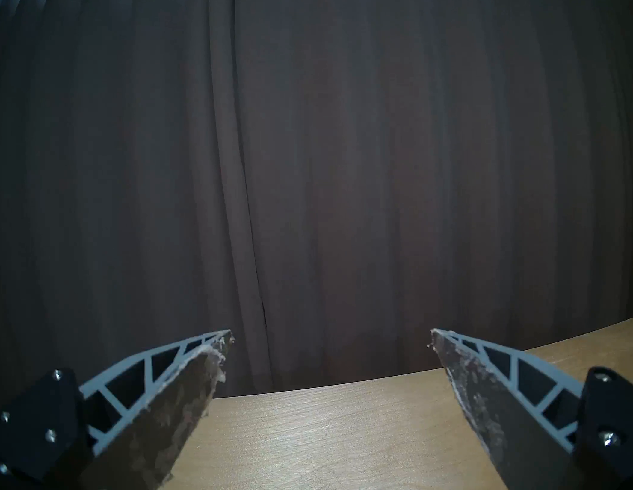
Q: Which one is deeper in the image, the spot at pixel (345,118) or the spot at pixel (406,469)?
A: The spot at pixel (345,118)
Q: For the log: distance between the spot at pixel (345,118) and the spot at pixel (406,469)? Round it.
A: Approx. 33in
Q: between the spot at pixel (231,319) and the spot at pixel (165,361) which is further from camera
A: The spot at pixel (231,319)
